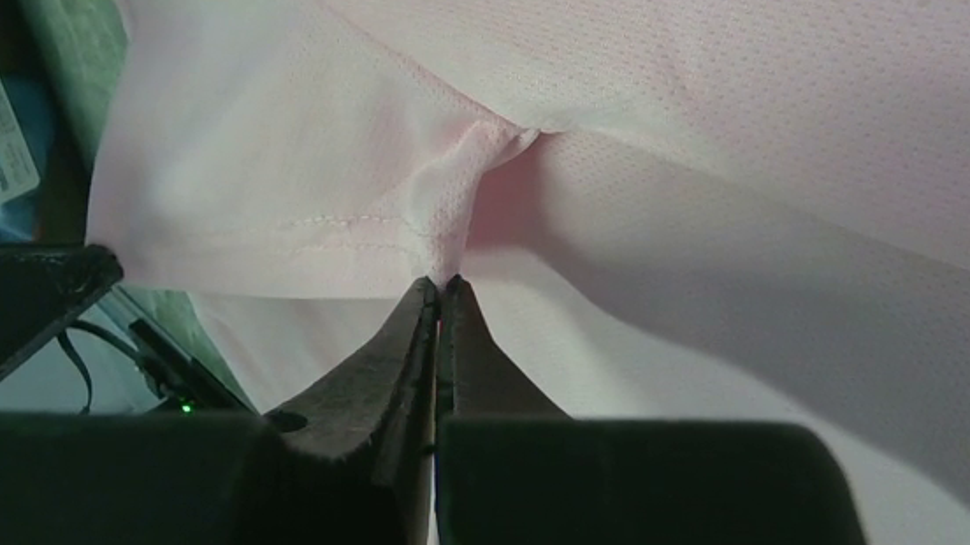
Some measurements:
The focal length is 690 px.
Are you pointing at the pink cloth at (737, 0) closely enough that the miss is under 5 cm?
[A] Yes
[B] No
B
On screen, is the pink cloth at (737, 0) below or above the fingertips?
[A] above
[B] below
A
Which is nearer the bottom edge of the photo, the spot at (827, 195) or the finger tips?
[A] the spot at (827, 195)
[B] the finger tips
B
